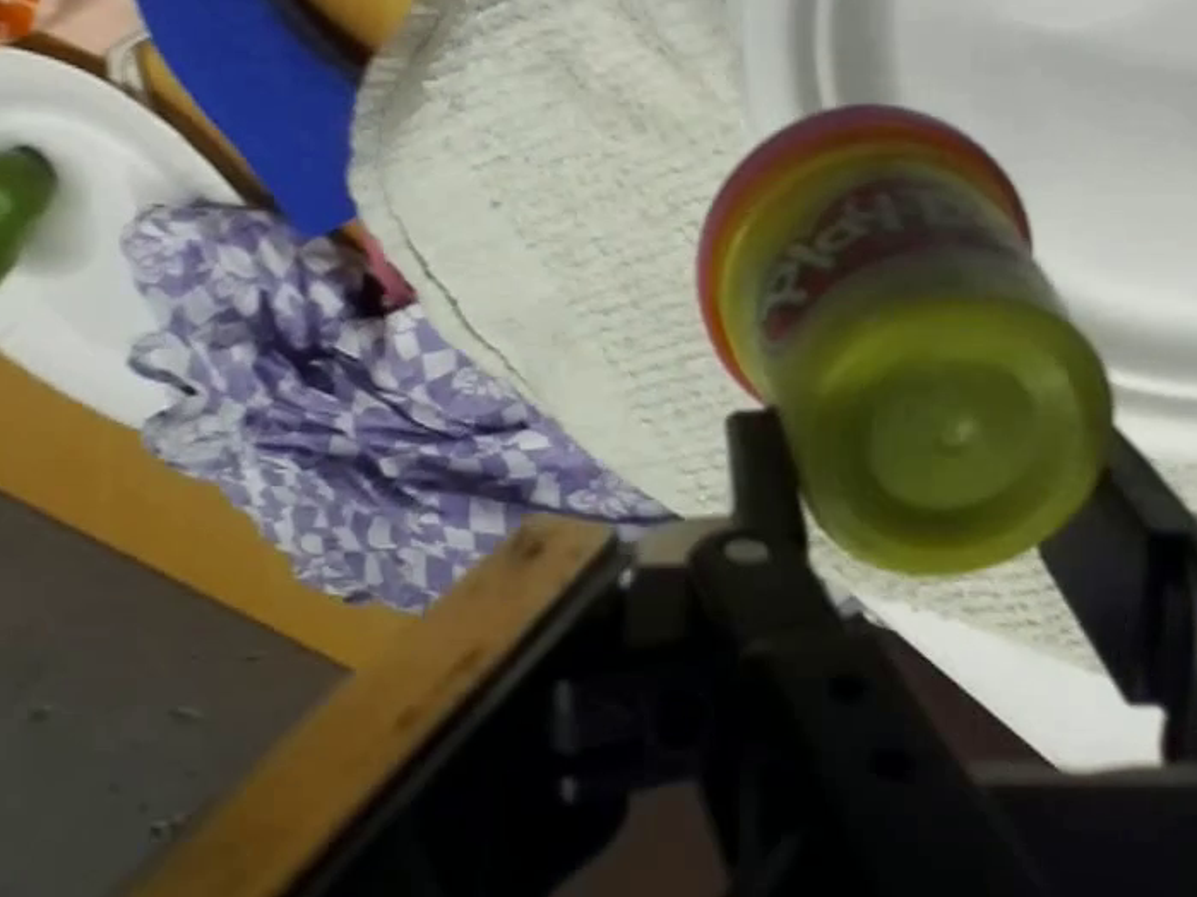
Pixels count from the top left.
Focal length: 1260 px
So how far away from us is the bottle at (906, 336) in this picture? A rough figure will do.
14 centimeters.
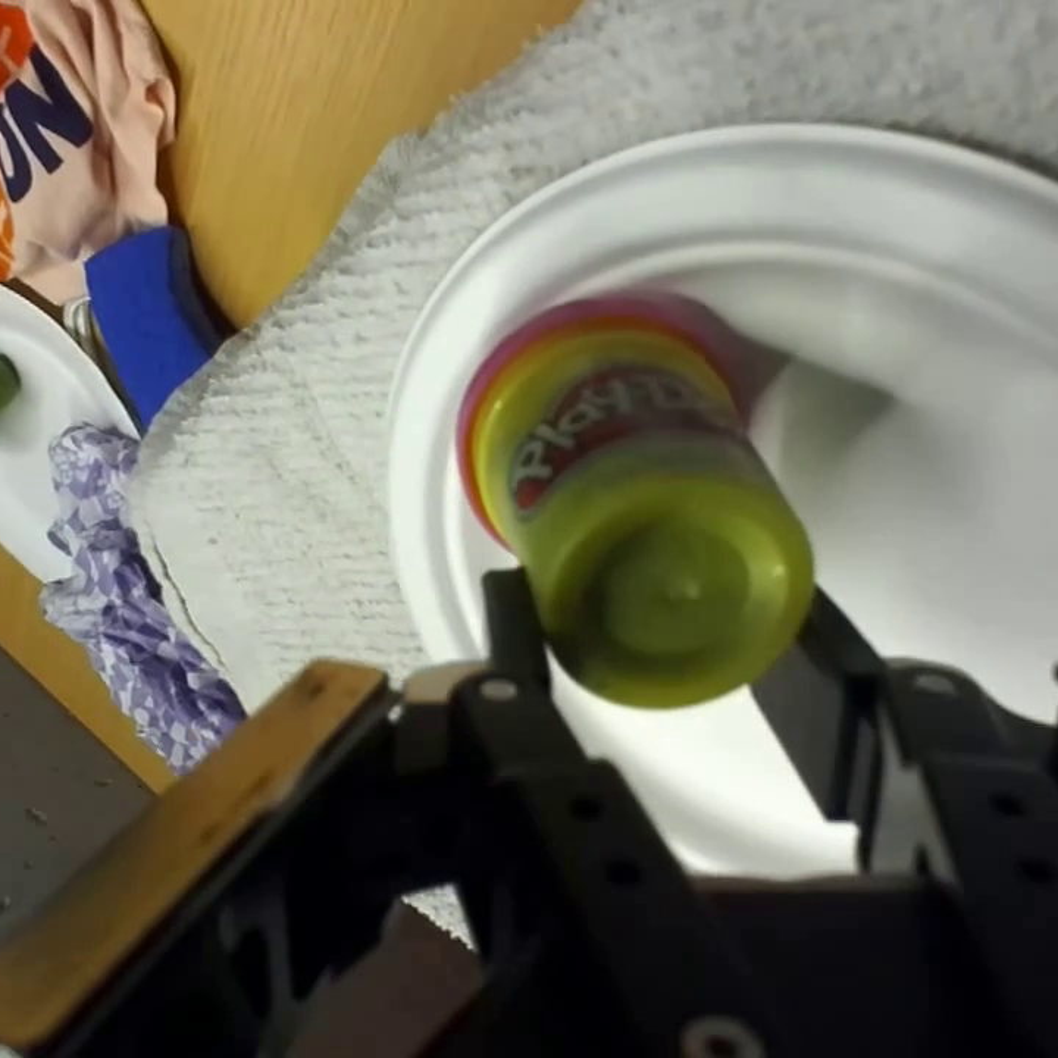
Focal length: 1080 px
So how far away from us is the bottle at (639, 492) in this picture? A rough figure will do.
14 centimeters.
